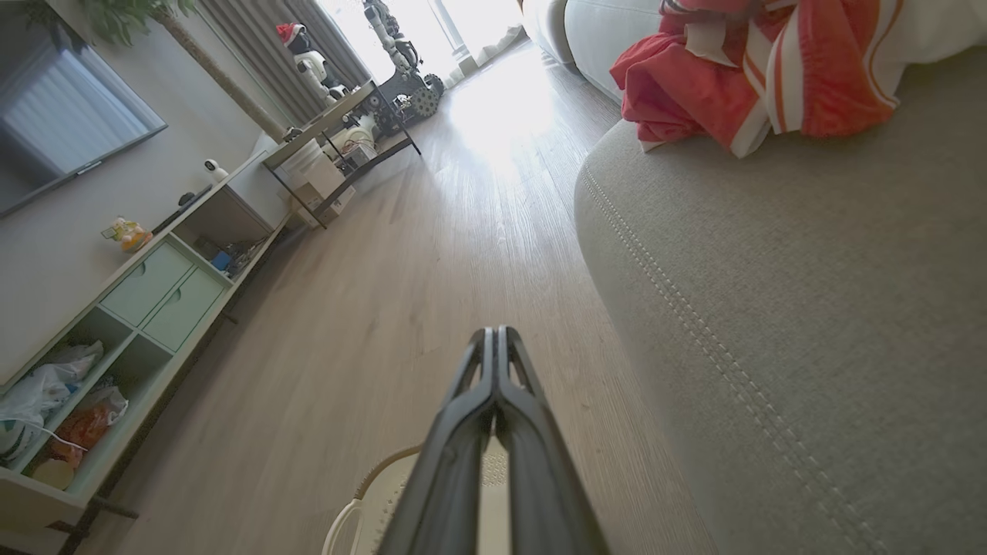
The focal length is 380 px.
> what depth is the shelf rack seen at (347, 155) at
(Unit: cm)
275.9 centimeters
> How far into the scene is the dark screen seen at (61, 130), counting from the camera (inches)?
67.0 inches
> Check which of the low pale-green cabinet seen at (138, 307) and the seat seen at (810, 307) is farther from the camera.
the low pale-green cabinet
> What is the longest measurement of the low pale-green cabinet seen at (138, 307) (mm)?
354 millimeters
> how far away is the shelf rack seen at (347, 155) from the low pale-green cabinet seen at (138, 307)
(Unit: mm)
1714 millimeters
